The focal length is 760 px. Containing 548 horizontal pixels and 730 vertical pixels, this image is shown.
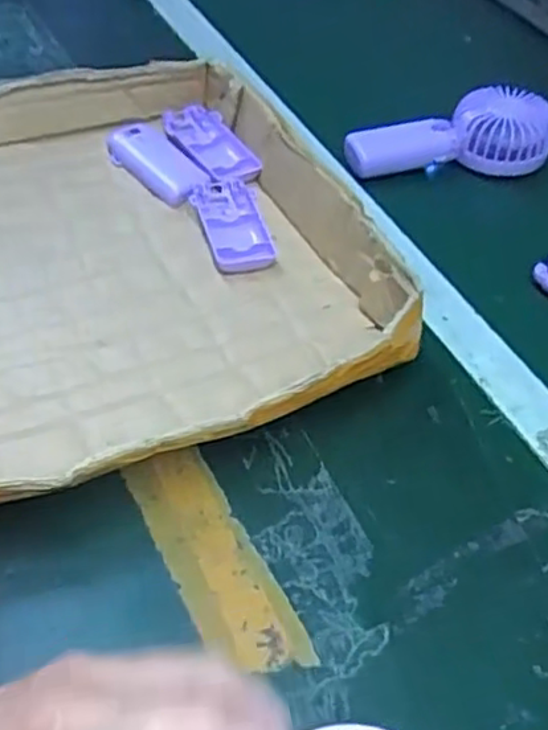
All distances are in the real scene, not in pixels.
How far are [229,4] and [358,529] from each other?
3.109ft

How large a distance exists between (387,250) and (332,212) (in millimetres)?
90

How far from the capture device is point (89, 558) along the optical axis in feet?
1.323

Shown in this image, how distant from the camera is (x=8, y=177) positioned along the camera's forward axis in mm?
615

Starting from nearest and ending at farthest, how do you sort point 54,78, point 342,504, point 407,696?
1. point 407,696
2. point 342,504
3. point 54,78

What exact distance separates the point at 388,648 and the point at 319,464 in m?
0.117

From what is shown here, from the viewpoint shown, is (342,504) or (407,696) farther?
(342,504)

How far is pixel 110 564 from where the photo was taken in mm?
403

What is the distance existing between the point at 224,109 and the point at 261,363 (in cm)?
29.6

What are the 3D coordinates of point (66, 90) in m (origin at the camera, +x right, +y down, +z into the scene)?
(-0.177, -0.230, 0.643)

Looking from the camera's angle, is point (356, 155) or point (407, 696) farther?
point (356, 155)

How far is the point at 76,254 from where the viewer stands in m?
0.559

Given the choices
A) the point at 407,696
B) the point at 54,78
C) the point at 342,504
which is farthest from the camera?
the point at 54,78

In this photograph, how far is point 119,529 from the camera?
1.360 feet

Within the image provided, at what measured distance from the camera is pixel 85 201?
616 mm

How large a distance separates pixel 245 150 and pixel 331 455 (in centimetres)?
30.3

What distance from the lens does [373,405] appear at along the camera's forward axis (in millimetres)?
500

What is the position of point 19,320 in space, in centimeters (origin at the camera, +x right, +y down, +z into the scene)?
(-17.4, -2.9, 50.5)

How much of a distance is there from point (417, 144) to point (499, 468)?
0.328 metres

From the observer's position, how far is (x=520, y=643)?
1.311 feet

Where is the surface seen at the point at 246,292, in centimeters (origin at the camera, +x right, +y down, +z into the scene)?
(-2.2, -5.0, 54.9)

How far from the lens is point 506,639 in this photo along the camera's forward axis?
39.9 cm

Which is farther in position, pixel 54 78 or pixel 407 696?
pixel 54 78
